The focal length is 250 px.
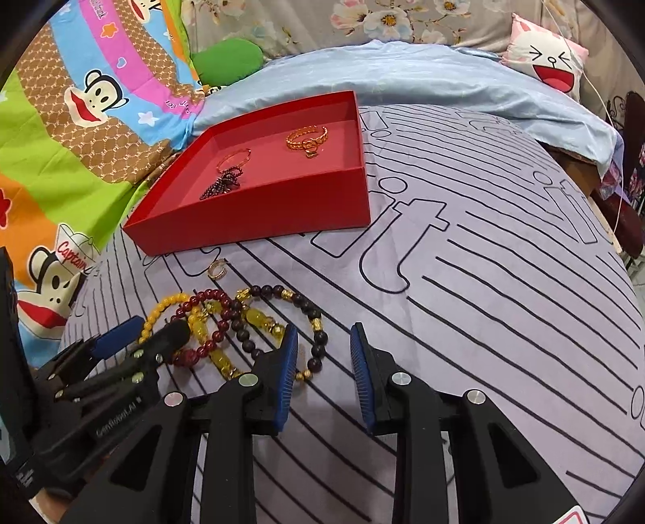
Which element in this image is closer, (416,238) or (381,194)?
(416,238)

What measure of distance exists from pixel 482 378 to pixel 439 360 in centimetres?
2.8

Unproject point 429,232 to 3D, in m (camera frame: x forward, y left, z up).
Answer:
(0.168, -0.076, 0.028)

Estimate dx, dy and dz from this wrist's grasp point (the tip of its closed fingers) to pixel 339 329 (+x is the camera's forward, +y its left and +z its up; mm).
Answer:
(13, -8, 3)

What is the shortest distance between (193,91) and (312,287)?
0.869 meters

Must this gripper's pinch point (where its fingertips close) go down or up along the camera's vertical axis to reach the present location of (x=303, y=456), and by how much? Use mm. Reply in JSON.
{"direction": "down", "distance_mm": 59}

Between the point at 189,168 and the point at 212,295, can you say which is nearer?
the point at 212,295

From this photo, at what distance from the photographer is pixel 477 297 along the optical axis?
0.131m

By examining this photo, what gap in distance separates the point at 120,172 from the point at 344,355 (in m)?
0.563

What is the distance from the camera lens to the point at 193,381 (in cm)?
14.0

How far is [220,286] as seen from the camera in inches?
7.16

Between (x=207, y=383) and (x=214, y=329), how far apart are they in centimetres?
3.9

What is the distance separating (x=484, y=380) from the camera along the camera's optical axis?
10.3 centimetres

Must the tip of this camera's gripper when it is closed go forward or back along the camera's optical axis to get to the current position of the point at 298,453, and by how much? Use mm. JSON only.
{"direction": "back", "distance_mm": 25}

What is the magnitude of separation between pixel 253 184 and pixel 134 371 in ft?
0.729

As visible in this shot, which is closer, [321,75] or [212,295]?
[212,295]

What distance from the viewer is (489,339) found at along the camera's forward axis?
11.5 cm

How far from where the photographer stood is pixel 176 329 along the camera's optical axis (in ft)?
0.460

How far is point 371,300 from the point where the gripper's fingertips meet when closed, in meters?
0.039

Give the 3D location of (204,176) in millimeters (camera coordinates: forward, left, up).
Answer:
(312, 172, 137)

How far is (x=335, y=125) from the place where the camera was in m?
0.312

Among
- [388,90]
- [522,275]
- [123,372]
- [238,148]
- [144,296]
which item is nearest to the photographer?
[123,372]

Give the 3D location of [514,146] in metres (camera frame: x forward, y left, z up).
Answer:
(0.217, -0.240, 0.157)

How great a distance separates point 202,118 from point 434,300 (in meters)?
0.618

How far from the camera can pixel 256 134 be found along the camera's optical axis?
341 millimetres

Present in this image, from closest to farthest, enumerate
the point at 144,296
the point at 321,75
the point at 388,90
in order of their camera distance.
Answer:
the point at 144,296 < the point at 388,90 < the point at 321,75

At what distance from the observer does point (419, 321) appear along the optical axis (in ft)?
0.436
